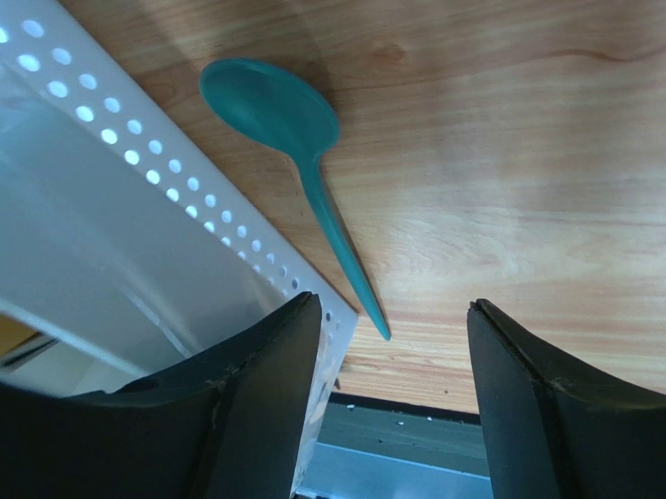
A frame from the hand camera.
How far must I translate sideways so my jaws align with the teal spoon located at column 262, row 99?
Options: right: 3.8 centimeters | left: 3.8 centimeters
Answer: left: 3.8 centimeters
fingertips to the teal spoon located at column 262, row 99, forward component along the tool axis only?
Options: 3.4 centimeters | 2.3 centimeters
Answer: 3.4 centimeters
